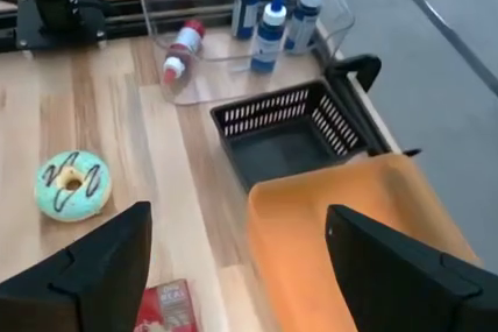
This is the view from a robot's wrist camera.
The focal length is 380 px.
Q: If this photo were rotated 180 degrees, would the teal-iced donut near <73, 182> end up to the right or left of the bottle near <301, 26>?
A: Right.
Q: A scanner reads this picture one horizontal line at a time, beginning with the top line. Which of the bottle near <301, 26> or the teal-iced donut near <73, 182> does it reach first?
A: The bottle.
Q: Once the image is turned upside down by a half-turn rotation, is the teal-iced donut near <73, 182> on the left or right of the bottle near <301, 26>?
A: Right.
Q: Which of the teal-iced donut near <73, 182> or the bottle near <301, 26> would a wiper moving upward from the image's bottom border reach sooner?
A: The teal-iced donut.
